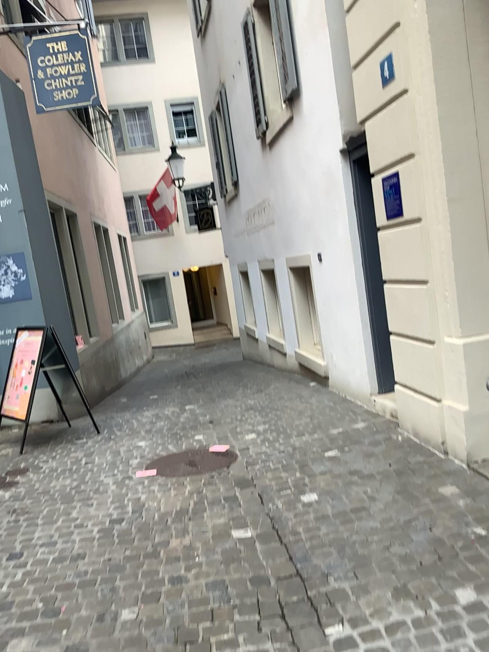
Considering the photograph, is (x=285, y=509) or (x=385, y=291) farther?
(x=385, y=291)

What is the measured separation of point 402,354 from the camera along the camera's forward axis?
4.19 meters

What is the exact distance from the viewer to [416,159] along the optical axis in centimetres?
362

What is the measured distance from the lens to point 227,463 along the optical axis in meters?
4.47

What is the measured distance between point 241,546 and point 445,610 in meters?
1.08

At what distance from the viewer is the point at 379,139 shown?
159 inches

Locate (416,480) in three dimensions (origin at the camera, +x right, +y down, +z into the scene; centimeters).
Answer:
(100, 90, 353)

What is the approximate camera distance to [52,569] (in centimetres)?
303

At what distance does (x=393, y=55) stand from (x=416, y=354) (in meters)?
1.83

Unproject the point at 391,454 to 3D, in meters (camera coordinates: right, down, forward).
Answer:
(0.96, 0.84, 3.99)

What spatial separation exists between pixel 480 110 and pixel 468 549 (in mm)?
2344

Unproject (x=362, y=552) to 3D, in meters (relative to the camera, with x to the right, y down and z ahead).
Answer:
(0.55, 1.06, 2.84)

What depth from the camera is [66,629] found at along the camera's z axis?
2500mm

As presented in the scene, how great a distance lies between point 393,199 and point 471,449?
1.64 meters

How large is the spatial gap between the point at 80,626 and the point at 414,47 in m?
3.40

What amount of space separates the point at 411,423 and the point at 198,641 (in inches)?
92.6

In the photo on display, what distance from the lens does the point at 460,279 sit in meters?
3.53

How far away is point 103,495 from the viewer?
4042 mm

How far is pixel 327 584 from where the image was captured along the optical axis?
2626 millimetres
